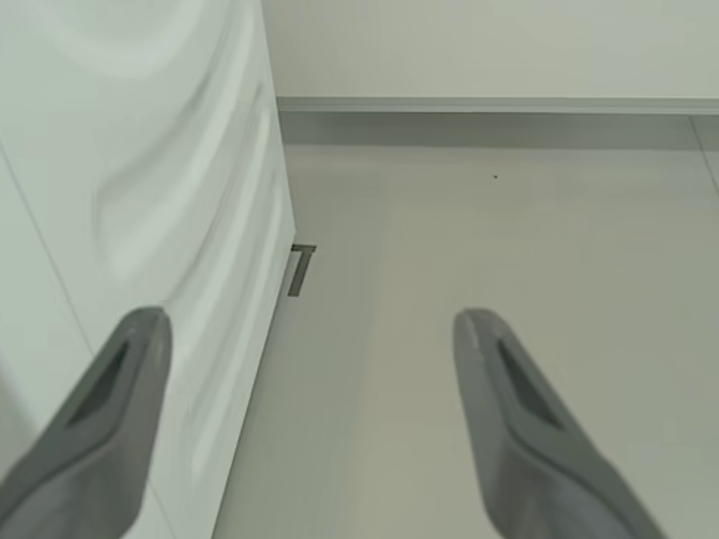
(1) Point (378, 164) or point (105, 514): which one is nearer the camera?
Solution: point (105, 514)
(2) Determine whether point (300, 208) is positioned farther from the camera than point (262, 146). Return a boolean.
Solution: true
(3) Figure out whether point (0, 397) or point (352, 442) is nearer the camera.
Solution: point (0, 397)
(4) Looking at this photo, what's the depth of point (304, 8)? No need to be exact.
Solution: 85 cm
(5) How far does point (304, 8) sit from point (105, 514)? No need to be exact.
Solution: 84 cm
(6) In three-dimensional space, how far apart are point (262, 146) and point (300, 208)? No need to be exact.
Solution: 23 cm
